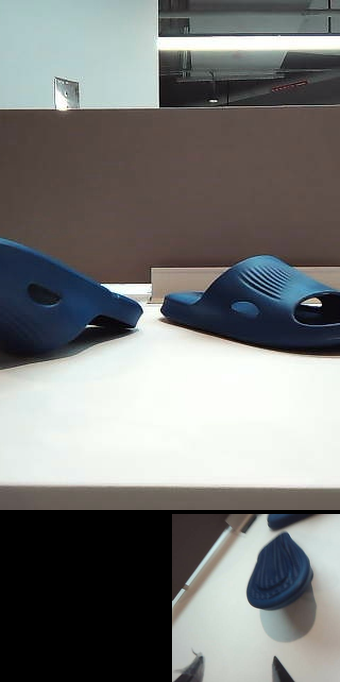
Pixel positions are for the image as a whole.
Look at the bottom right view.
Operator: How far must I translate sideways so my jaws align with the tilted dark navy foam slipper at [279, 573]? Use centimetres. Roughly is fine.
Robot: right by 5 cm
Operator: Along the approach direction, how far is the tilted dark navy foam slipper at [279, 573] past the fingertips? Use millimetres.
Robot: 155 mm
